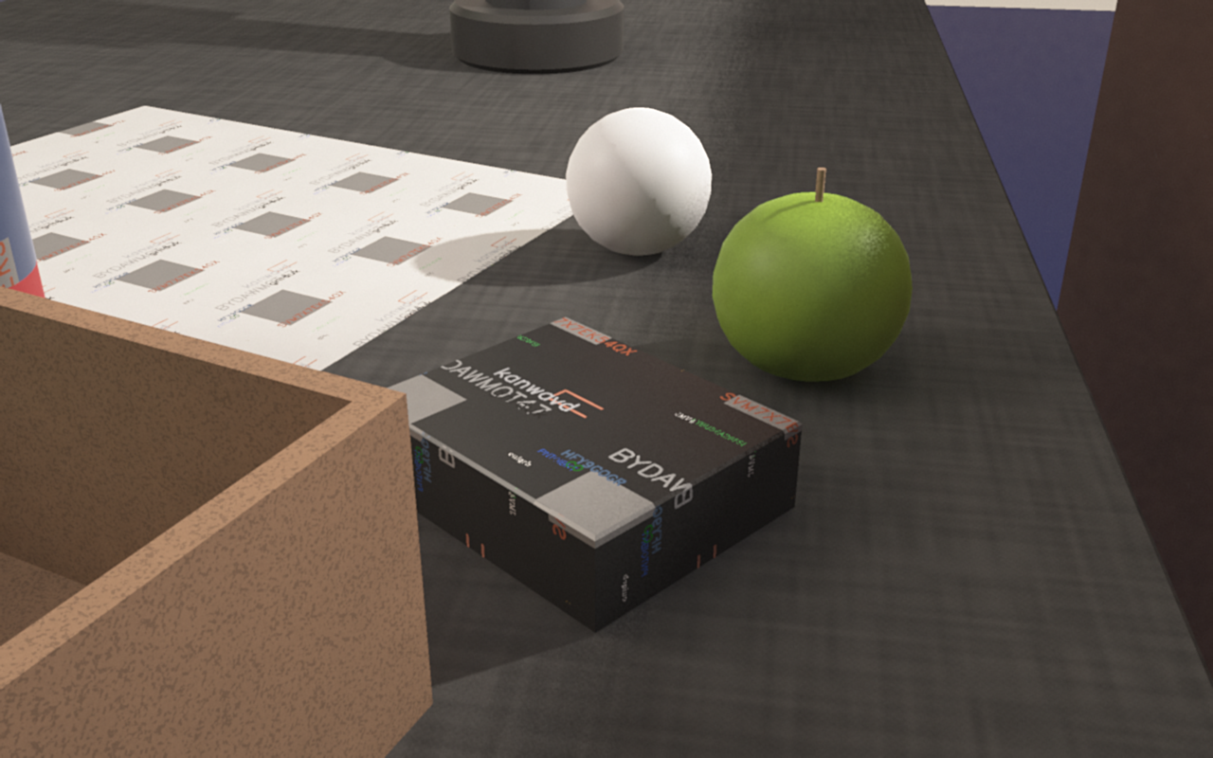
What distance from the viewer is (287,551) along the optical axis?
199 millimetres

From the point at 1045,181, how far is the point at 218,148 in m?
2.504

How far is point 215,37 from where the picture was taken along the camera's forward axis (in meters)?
0.832

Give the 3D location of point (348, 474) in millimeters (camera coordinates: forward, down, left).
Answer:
(209, 17, 45)

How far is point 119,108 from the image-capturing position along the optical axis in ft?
2.198

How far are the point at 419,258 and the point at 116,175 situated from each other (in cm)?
18.6

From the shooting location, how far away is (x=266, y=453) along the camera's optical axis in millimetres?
235

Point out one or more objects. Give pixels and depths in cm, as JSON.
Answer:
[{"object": "ball", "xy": [638, 181], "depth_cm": 44.3}, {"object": "box", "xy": [593, 465], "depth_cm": 28.9}]

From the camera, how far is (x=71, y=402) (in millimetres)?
257

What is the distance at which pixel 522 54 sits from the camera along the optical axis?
2.402ft

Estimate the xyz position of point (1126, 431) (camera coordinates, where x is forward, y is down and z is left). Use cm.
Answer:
(120.8, 5.3, -52.2)

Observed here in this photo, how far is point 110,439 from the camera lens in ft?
0.842

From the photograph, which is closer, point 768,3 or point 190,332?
point 190,332

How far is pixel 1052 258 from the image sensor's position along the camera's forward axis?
2.357m

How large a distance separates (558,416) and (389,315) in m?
0.139

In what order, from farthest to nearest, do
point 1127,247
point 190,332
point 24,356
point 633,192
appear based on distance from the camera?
point 1127,247
point 633,192
point 190,332
point 24,356

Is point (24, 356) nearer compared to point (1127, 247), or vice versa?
point (24, 356)

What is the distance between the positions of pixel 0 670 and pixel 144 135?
52.3 centimetres
